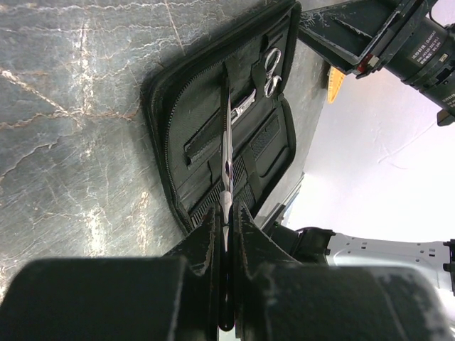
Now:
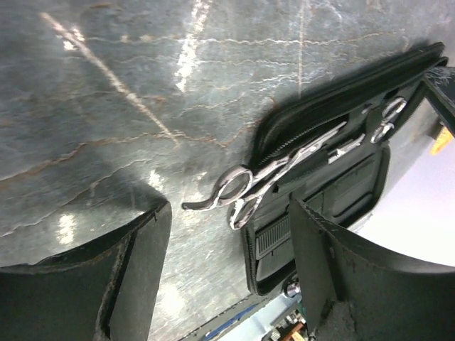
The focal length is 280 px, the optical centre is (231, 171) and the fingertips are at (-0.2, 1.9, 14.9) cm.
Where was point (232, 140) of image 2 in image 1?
[135, 111]
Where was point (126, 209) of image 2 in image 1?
[48, 203]
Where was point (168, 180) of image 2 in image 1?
[83, 163]
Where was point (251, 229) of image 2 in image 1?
[182, 209]
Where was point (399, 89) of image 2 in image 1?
[268, 39]
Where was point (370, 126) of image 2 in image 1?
[258, 81]
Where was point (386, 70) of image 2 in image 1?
[249, 22]
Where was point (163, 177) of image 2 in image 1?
[77, 161]
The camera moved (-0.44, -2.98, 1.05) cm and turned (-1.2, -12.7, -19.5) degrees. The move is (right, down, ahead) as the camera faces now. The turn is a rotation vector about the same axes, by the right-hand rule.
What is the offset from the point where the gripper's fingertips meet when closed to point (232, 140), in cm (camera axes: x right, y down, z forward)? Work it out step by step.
Match in image 1: (135, 111)
Lens distortion: small
With the camera's turn undone = (135, 111) rotated by (1.2, 12.7, 19.5) degrees = (224, 90)
Disparity in y = 90 - 140 = -50 px
Pixels from centre = 90 - 171 = -81 px
Depth = (focal length * move down - pixels from centre * move ahead) / disparity = (280 * (-2.98) - (-81) * 1.05) / (-50) = (-834.4 - (-85.05)) / (-50) = -749.35 / (-50) = 15.0 cm
Right of the camera = (x - centre x) * depth / focal length = (232 - 231) * 15.0 / 280 = 0.1 cm
Down from the camera = (y - centre y) * depth / focal length = (140 - 171) * 15.0 / 280 = -1.7 cm
Offset = (right, down, depth) - fingertips = (0.1, -1.7, 15.0) - (-0.2, 1.9, 14.9) = (0.3, -3.6, 0.1) cm
Would closing now pinch that exact spot? no
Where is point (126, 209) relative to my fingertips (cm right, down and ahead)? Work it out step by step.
Match in image 1: (48, 203)
Lens distortion: small
With the camera's turn undone = (48, 203) rotated by (1.2, 12.7, 19.5) degrees = (126, 148)
Disparity in y = 148 - 209 = -61 px
Pixels from centre = 148 - 171 = -23 px
Depth = (focal length * move down - pixels from centre * move ahead) / disparity = (280 * (-2.98) - (-23) * 1.05) / (-61) = (-834.4 - (-24.15)) / (-61) = -810.25 / (-61) = 13.3 cm
Right of the camera = (x - centre x) * depth / focal length = (126 - 231) * 13.3 / 280 = -5.0 cm
Down from the camera = (y - centre y) * depth / focal length = (209 - 171) * 13.3 / 280 = 1.8 cm
Offset = (right, down, depth) - fingertips = (-5.0, 1.8, 13.3) - (-0.2, 1.9, 14.9) = (-4.8, -0.1, -1.6) cm
Would closing now pinch that exact spot? maybe
